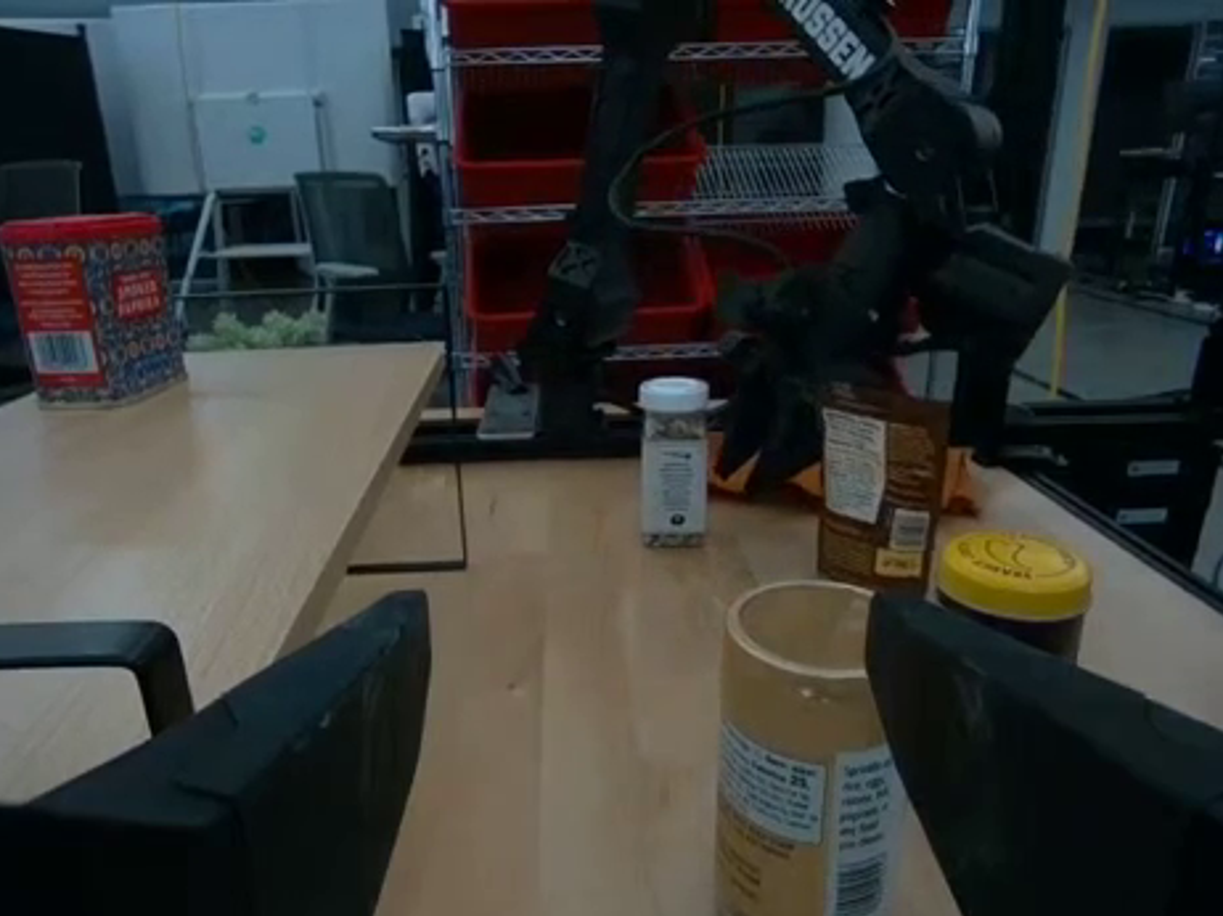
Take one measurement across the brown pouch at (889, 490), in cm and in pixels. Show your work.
Real span ~ 5.9 cm
Edge pixels: (825, 485), (941, 494)
Span in pixels = sqrt((941 - 825)**2 + (494 - 485)**2) = 116 px
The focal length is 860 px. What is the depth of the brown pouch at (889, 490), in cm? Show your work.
Depth = focal length * real span / span in pixels = 860 * 5.9 / 116 = 43.7 cm
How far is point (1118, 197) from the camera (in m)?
4.808
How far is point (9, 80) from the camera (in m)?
3.539
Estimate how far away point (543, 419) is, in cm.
75.9
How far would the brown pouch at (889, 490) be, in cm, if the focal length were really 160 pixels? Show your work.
Depth = focal length * real span / span in pixels = 160 * 5.9 / 116 = 8.1 cm
